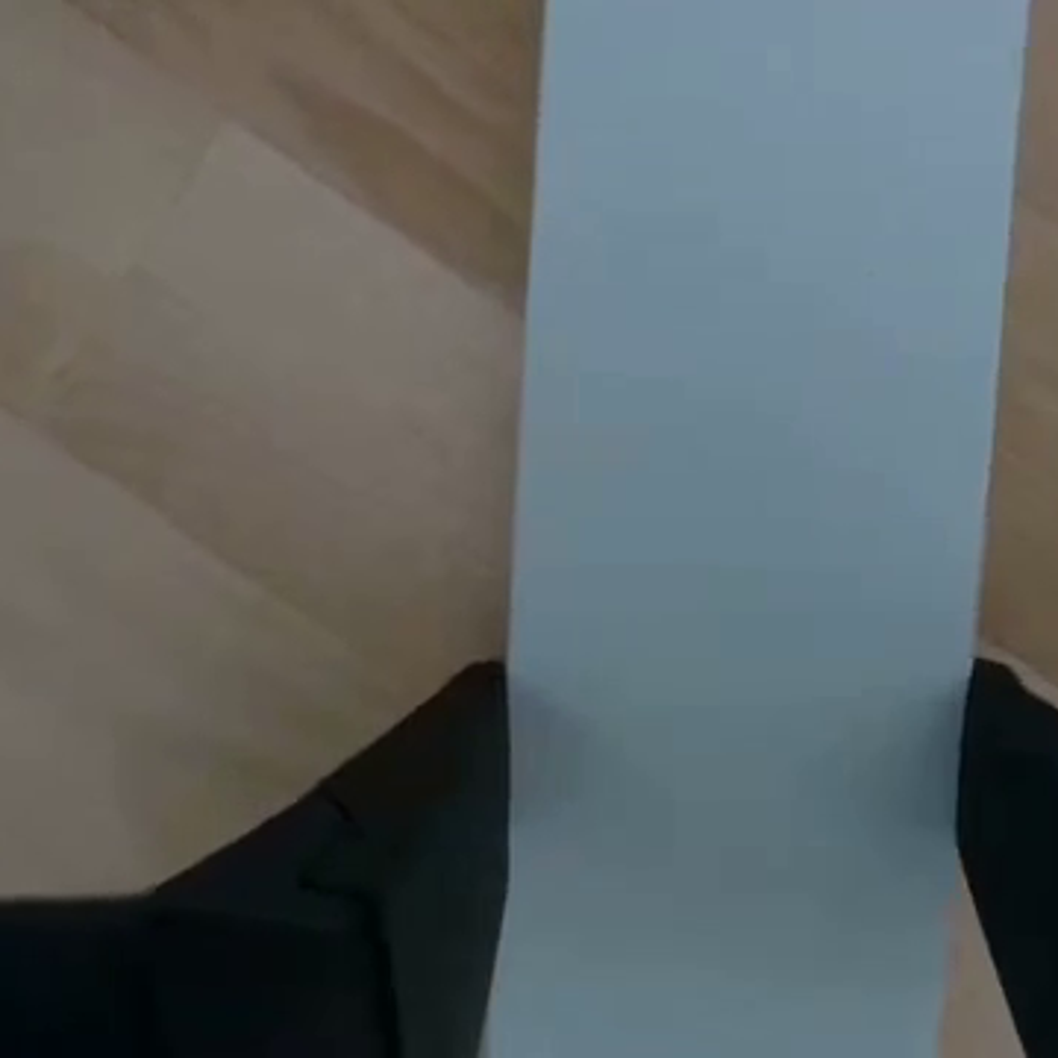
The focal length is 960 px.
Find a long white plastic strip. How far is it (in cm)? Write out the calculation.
Position in the image: (780, 133)
Edge pixels: (519, 514), (980, 542)
Size in the image = √((980 − 519)² + (542 − 514)²) = 462 px
Actual size ≈ 4.8 cm
Depth = focal length × actual size ÷ size in the image = 960 × 4.8 ÷ 462 = 10.0 cm
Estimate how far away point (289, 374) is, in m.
0.113
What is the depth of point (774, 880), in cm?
10.3
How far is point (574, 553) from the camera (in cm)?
10.1
